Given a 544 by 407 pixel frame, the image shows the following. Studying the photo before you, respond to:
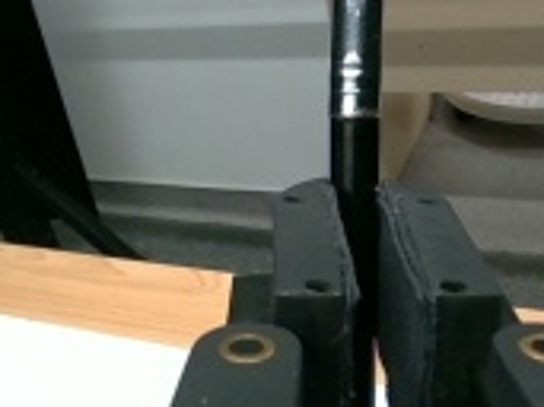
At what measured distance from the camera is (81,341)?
1.414ft

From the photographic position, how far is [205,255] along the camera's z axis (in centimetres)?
161.9

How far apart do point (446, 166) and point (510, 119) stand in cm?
20.6

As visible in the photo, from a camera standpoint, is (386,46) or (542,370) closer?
(542,370)

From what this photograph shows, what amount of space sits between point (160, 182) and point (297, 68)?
524mm

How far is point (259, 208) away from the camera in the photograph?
1676mm

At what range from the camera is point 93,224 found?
1.620 meters

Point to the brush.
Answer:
(354,7)

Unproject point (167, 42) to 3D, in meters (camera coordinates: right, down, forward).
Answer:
(-0.231, -0.357, 1.541)

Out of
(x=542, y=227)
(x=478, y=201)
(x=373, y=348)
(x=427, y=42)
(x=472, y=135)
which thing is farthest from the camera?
(x=472, y=135)

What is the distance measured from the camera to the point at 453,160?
1.774m

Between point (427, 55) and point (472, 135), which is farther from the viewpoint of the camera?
point (472, 135)

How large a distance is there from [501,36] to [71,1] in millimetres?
948

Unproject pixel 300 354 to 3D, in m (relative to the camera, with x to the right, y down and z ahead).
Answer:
(0.003, 0.016, 0.071)

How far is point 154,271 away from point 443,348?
1.496ft

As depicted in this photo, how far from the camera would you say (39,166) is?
1.606m

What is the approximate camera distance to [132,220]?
6.012ft

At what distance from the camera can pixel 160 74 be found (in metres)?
1.595
